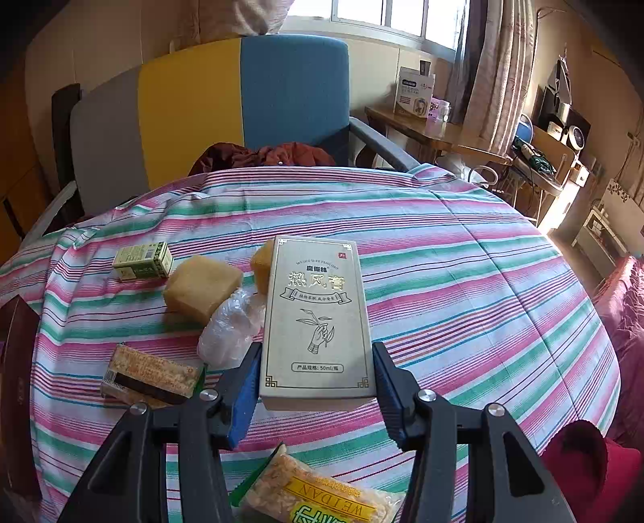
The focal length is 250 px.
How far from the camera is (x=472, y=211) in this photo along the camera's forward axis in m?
0.383

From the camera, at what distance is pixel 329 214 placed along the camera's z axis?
333 mm

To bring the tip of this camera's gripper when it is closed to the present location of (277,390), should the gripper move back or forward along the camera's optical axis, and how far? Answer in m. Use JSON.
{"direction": "back", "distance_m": 0.036}

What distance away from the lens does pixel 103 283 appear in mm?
229

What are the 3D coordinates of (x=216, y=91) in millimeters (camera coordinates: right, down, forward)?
(-320, -606, 572)

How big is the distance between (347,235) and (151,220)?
28.2cm

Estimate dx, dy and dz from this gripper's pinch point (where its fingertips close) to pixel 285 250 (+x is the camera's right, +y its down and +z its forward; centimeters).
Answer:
(-1.9, -5.3, 0.7)

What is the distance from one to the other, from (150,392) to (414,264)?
298 mm

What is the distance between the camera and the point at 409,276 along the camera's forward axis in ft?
0.869

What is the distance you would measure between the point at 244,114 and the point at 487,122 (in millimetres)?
1206

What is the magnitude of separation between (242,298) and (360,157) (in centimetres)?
115.1

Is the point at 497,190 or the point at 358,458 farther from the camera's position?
the point at 497,190

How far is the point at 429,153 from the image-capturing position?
2.189ft

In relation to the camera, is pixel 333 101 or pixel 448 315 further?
pixel 333 101

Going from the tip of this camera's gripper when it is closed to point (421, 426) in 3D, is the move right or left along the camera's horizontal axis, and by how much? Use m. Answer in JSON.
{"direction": "right", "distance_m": 0.032}

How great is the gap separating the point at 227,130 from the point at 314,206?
58.1cm

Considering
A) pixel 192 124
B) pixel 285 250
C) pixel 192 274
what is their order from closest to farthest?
1. pixel 285 250
2. pixel 192 274
3. pixel 192 124

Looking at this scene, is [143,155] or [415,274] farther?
[143,155]

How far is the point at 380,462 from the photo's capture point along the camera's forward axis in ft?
0.465

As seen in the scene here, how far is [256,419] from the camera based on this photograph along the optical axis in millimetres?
163

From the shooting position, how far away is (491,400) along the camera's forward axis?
0.167 m

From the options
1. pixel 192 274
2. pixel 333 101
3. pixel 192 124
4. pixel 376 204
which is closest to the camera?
pixel 192 274

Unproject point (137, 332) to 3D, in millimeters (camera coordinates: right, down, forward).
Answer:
(-182, 52, 198)

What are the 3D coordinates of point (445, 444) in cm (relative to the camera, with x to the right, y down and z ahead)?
(3.5, 4.5, 5.0)

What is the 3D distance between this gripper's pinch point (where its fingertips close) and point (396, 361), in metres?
0.105

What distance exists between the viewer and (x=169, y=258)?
0.250 meters

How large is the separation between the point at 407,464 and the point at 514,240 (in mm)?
413
